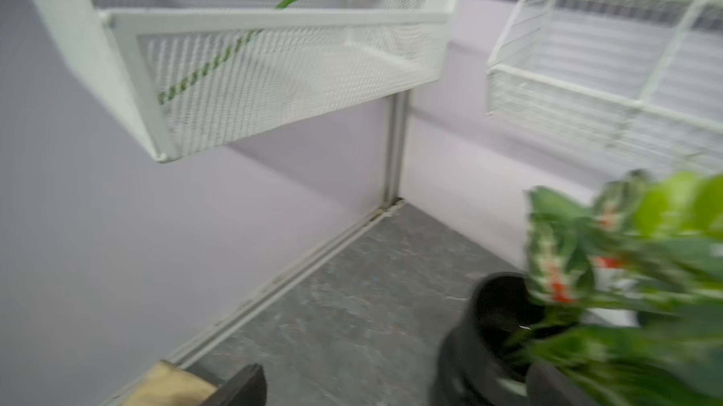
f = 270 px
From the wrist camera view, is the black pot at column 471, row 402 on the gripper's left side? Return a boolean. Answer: False
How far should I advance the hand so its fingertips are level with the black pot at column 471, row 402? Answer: About 8.9 centimeters, forward only.
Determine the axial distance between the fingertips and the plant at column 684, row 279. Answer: Roughly 4.0 centimeters.
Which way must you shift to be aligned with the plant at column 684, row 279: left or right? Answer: right
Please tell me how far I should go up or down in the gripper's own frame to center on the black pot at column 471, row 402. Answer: The gripper should go 15.4 centimeters down.
